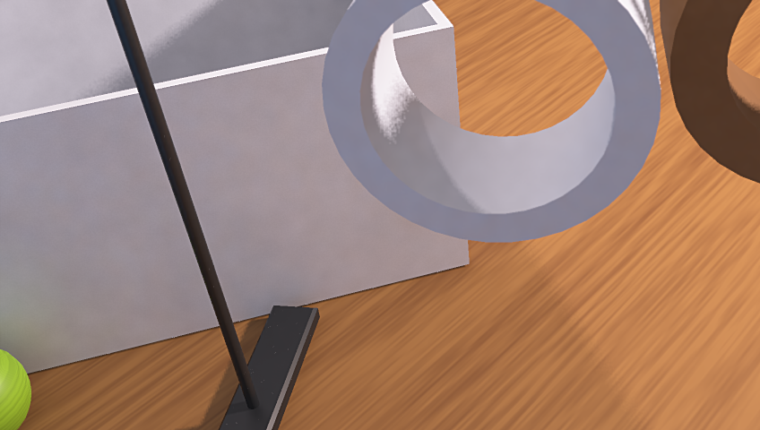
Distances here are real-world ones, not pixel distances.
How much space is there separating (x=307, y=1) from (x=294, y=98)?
0.302 metres

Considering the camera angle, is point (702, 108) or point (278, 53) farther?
point (278, 53)

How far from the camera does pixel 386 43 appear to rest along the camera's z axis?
0.863 feet

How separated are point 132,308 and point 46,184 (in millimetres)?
99

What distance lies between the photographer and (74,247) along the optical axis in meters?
0.437

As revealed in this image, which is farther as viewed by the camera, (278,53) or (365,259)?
(278,53)

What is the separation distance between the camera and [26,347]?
1.538 ft

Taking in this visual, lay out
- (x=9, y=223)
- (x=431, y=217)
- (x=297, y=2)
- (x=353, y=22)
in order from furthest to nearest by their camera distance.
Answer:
1. (x=297, y=2)
2. (x=9, y=223)
3. (x=431, y=217)
4. (x=353, y=22)

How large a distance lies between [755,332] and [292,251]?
27.6 cm

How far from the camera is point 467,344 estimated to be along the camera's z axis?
1.504 ft

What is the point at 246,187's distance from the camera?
44.0 centimetres

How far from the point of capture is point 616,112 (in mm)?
218

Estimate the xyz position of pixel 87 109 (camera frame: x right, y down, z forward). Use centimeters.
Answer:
(-15.0, -5.4, 39.2)

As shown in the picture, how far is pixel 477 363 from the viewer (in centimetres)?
44.6

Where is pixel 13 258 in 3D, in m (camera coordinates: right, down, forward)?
(-0.207, 0.025, 0.431)

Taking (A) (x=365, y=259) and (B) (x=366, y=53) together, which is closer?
(B) (x=366, y=53)

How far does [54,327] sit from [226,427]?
0.134m

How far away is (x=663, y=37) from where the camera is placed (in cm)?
28.2

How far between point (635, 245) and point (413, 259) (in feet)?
0.492

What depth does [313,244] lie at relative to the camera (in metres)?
0.474

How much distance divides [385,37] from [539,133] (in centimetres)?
6.8

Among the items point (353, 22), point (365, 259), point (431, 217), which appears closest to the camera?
point (353, 22)

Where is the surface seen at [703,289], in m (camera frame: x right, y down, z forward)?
(0.200, 0.046, 0.471)
